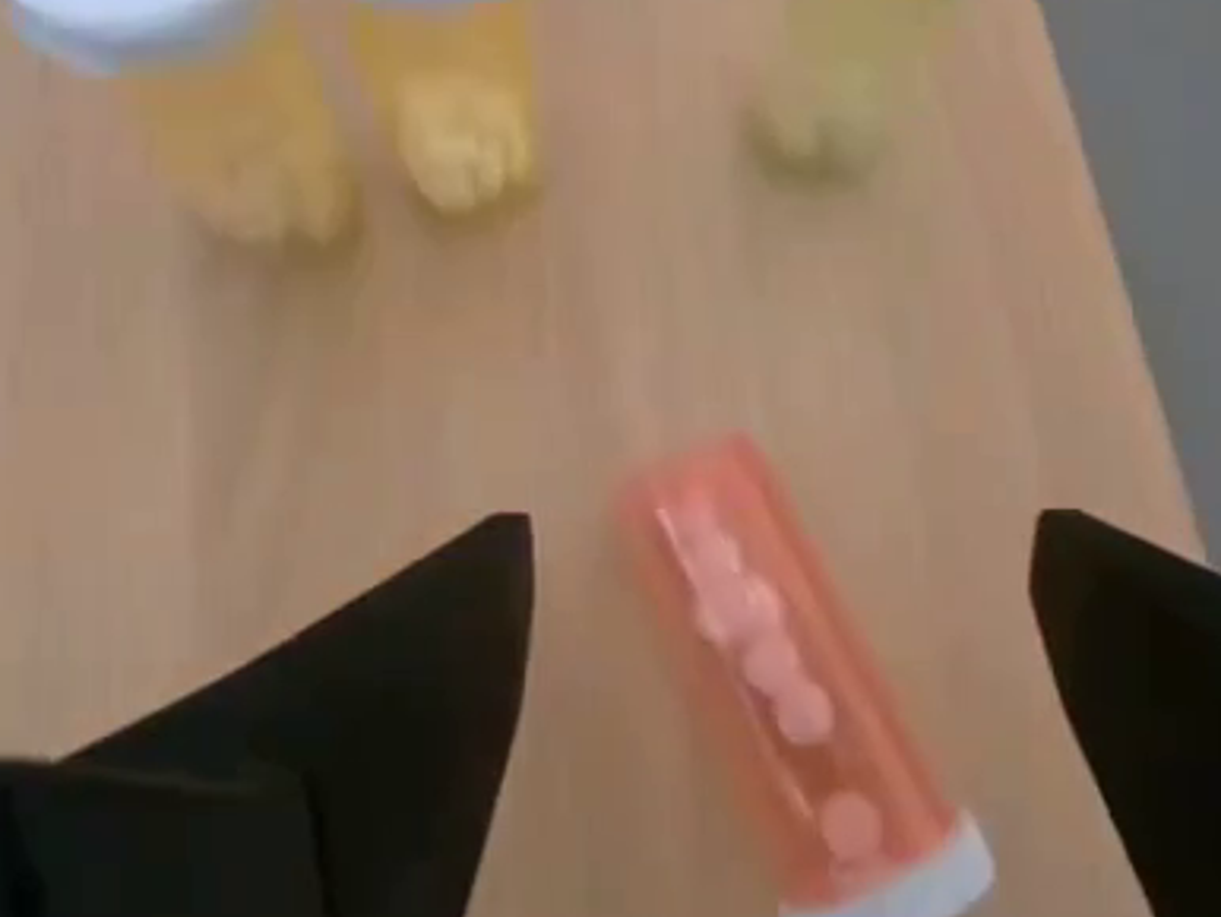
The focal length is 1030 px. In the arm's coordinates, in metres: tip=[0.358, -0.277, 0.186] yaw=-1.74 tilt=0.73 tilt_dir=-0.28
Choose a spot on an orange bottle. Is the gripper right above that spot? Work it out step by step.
Orange bottle: pixel (792, 703)
Where the gripper would land: (723, 610)
Offset right in the image ≈ 0.009 m
Offset up in the image ≈ -0.014 m
Image right, in the arm's axes = (cos(yaw), sin(yaw)) = (cos(-1.74), sin(-1.74)) = (-0.168, -0.986)
Image up, in the arm's axes = (-sin(yaw), cos(yaw)) = (0.986, -0.168)
Move = offset right × image right + offset up × image up = 0.009 × (-0.168, -0.986) + (-0.014) × (0.986, -0.168) = (-0.015, -0.007) m
Goal = tip + move = (0.358, -0.277) + (-0.015, -0.007) = (0.343, -0.284) m
Length of the move = √((-0.015)² + (-0.007)²) = 0.017 m
Lined up (within 0.02 m)? 0.017 < 0.02, so yes
